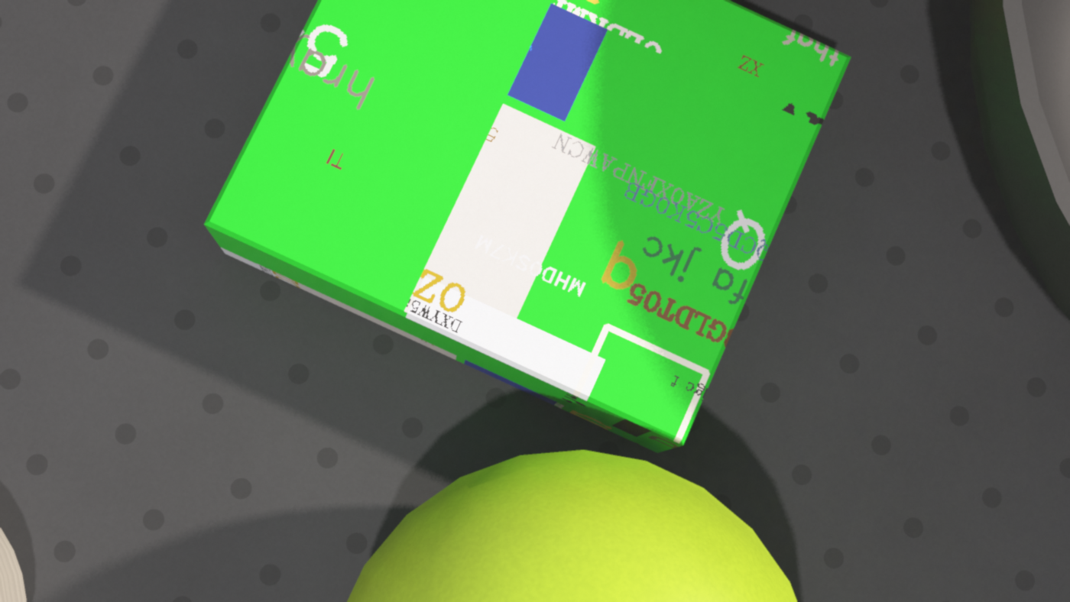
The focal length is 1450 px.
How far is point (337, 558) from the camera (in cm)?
27.3
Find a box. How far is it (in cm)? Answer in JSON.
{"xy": [536, 185], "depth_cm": 25.7}
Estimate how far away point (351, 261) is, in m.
0.25
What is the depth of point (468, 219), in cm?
25.5
